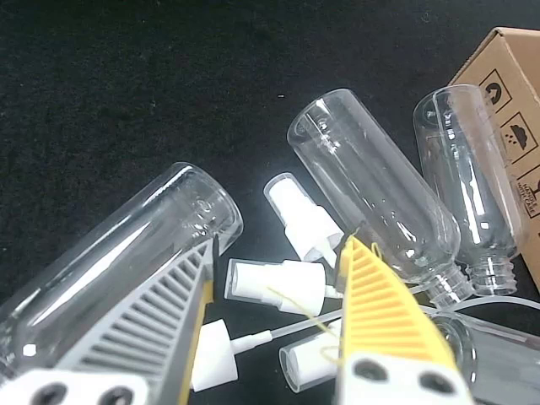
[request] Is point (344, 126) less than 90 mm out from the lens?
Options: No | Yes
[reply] No
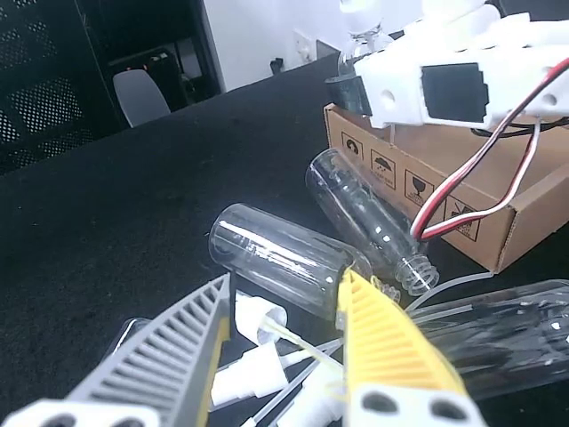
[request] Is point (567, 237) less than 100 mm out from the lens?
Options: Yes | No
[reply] No
